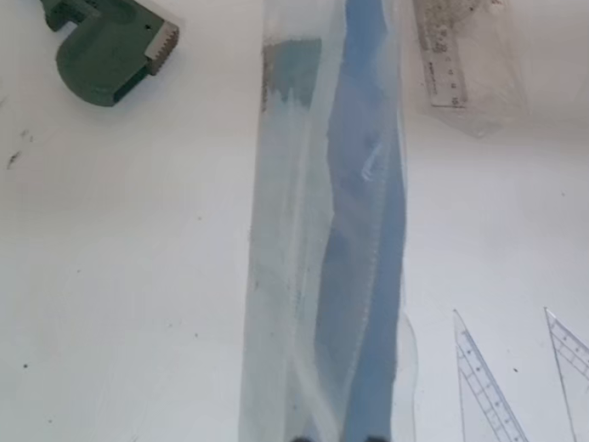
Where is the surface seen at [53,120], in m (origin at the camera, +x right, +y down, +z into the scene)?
(-0.130, -0.053, 0.317)

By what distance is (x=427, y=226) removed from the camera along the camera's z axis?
35.0 centimetres

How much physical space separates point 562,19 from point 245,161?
0.280 meters

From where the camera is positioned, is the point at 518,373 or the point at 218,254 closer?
the point at 218,254

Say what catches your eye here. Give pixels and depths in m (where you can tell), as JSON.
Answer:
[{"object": "ruler set pouch", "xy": [319, 188]}, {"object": "green wrench", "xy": [75, 26], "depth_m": 0.332}]

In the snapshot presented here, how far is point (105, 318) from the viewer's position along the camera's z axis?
0.298m

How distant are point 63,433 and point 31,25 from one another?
204 mm

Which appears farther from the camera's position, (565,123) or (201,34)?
(565,123)

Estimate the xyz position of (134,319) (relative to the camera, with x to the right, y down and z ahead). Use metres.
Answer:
(-0.079, 0.044, 0.301)

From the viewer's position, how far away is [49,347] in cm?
29.0

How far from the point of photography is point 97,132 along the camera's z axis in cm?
32.0

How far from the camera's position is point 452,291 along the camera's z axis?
34.3 cm

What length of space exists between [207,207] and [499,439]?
203 millimetres

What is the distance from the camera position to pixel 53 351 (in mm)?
291

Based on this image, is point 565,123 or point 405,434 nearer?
point 405,434

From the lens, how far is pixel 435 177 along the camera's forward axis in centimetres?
36.0

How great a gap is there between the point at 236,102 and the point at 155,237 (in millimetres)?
89

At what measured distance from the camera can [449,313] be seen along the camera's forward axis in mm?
338
